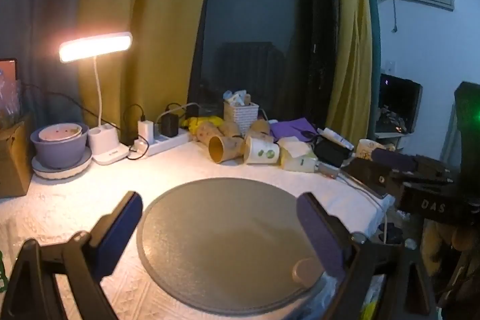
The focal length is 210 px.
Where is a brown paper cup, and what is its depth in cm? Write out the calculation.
Location: (222, 149)
Edges: (208, 149), (241, 150)
Size in the image = √((241 - 208)² + (150 - 149)²) = 33 px
True size ≈ 9.0 cm
Depth = focal length · true size / size in the image = 210 · 9.0 / 33 = 57.3 cm
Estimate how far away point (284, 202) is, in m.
0.39
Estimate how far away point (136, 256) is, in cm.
24.1
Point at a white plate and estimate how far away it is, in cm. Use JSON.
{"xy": [61, 131], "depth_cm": 43.4}
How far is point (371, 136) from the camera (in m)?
1.00
